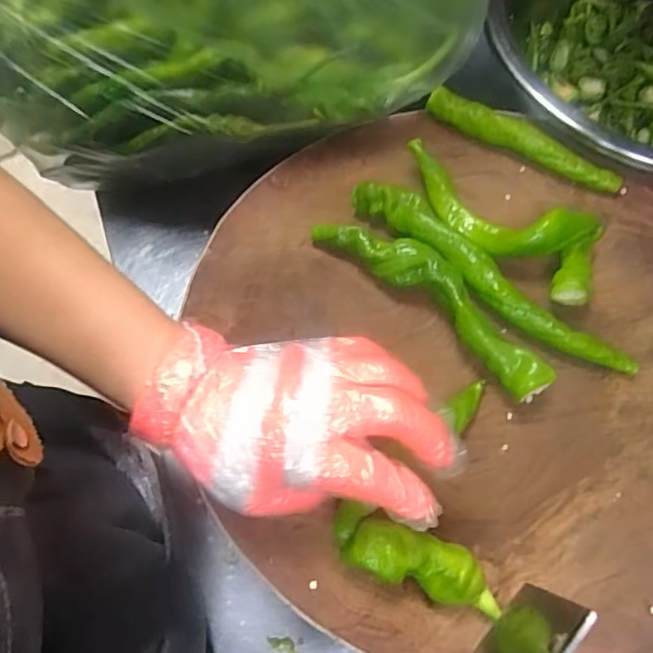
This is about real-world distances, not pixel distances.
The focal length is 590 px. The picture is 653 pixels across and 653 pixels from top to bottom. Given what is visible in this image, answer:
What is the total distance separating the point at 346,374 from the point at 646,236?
0.952ft

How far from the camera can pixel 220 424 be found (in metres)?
0.296

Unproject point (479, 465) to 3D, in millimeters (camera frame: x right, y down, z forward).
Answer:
(98, 90, 383)

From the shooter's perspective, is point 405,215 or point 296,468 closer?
point 296,468

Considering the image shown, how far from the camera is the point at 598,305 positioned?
42.8 centimetres

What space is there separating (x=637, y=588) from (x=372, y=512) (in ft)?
0.548

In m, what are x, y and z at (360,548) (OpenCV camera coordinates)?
(0.019, 0.122, 0.327)

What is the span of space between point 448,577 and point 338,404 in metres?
0.122

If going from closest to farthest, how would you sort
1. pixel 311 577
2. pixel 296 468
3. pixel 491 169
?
pixel 296 468, pixel 311 577, pixel 491 169

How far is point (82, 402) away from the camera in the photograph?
359 millimetres

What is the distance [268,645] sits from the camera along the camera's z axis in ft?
1.385

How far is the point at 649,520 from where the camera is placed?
1.203 ft

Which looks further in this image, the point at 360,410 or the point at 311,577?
the point at 311,577

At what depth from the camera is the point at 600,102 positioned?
585 millimetres

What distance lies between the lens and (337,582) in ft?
1.164

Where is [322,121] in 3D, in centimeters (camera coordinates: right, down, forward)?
(-0.3, -15.6, 45.2)

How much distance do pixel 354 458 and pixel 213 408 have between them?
7.5 cm

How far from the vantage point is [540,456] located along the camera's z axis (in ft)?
1.265

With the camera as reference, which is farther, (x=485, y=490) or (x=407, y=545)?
(x=485, y=490)

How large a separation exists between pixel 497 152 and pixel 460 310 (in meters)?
0.159

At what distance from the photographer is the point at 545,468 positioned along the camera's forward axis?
1.254 ft

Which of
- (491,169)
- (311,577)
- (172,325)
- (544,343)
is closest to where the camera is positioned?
(172,325)

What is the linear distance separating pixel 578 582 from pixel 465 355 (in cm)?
15.3
